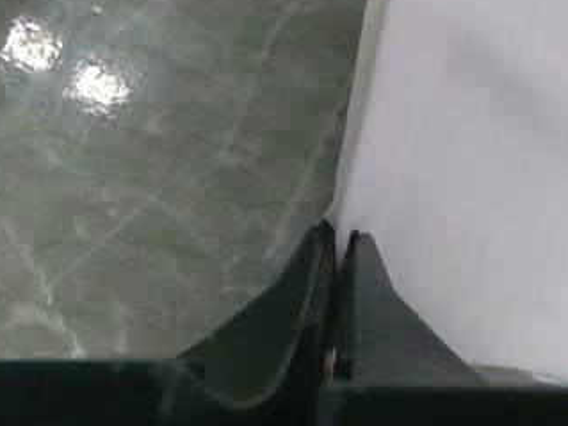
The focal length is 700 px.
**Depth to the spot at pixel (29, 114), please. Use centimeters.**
Approximately 17.7 cm.

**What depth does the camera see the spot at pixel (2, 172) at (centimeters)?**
18.2 cm, roughly.

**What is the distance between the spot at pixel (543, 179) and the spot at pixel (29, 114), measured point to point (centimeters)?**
Around 13.7 cm.

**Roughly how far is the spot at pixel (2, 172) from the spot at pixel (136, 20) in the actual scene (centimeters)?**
I'd say 5.1 cm.

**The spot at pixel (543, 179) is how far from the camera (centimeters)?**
I'd say 19.1 cm.

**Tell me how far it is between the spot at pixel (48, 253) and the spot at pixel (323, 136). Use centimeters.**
Best guess: 7.8 cm.

